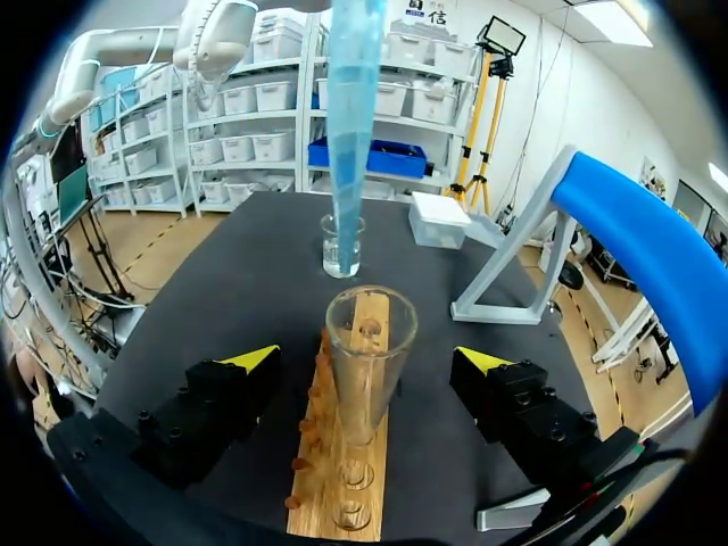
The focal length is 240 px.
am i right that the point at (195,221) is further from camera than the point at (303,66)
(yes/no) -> Yes
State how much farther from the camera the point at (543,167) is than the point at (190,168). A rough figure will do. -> 0.3 metres behind.
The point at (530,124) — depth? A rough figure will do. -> Looks like 1.6 metres.
